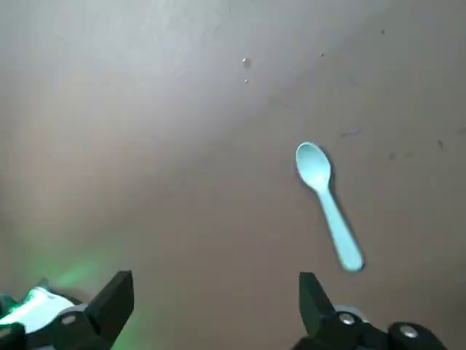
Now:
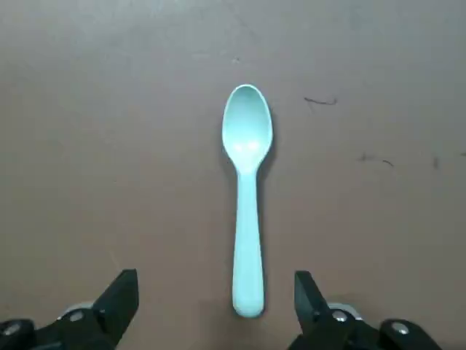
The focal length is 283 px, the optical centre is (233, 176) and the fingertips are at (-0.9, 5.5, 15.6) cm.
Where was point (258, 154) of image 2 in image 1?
[325, 178]
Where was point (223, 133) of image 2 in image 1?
[301, 173]
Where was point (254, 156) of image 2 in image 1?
[323, 180]
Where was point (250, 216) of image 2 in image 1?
[334, 214]
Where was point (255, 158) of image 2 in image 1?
[324, 181]
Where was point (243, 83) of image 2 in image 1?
[301, 142]
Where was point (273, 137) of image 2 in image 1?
[330, 163]
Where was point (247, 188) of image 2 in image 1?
[327, 199]
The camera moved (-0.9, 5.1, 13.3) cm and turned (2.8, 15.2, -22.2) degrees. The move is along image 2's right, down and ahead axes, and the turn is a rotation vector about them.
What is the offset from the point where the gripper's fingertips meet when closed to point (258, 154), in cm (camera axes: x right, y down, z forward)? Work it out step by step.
Same point in image 1: (325, 178)
Lens distortion: small
Corrected for the turn = (325, 178) rotated by (-2.8, -15.2, 22.2) degrees = (239, 210)
Disparity in y = 210 - 154 = 56 px
Pixels from centre = 210 - 176 = 34 px
Depth = (focal length * move down - pixels from centre * move ahead) / disparity = (283 * 5.1 - 34 * 13.3) / 56 = (1443.3 - 452.2) / 56 = 991.1 / 56 = 17.7 cm
Right of the camera = (x - centre x) * depth / focal length = (258 - 233) * 17.7 / 283 = 1.6 cm
Down from the camera = (y - centre y) * depth / focal length = (154 - 176) * 17.7 / 283 = -1.4 cm
From the fingertips = (right, down, depth) - fingertips = (1.6, -1.4, 17.7) - (-0.9, 5.5, 15.6) = (2.5, -6.9, 2.1) cm
Between the fingers? no
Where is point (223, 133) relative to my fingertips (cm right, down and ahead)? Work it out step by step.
Same point in image 1: (301, 173)
Lens distortion: small
Corrected for the turn = (301, 173) rotated by (-2.8, -15.2, 22.2) degrees = (220, 198)
Disparity in y = 198 - 133 = 65 px
Pixels from centre = 198 - 176 = 22 px
Depth = (focal length * move down - pixels from centre * move ahead) / disparity = (283 * 5.1 - 22 * 13.3) / 65 = (1443.3 - 292.6) / 65 = 1150.7 / 65 = 17.7 cm
Right of the camera = (x - centre x) * depth / focal length = (223 - 233) * 17.7 / 283 = -0.6 cm
Down from the camera = (y - centre y) * depth / focal length = (133 - 176) * 17.7 / 283 = -2.7 cm
From the fingertips = (right, down, depth) - fingertips = (-0.6, -2.7, 17.7) - (-0.9, 5.5, 15.6) = (0.3, -8.2, 2.1) cm
Between the fingers? no
